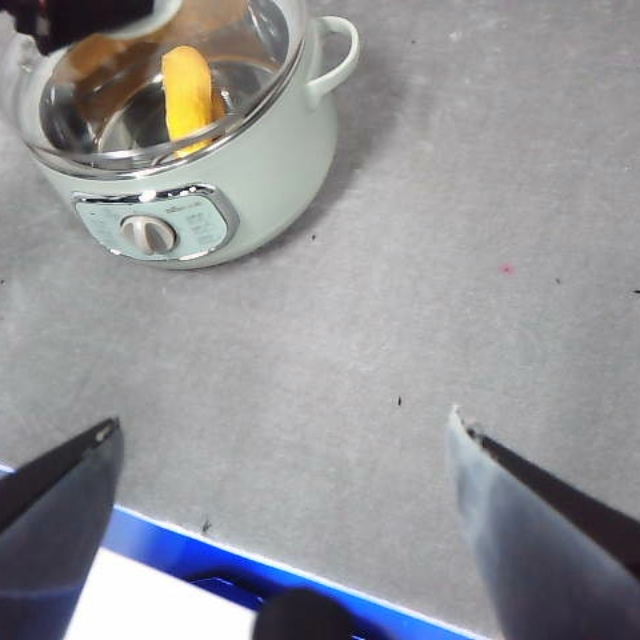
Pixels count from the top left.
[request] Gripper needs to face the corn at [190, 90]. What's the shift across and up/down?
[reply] left 87 millimeters, up 68 millimeters
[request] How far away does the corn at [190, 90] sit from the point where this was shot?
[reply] 508 millimeters
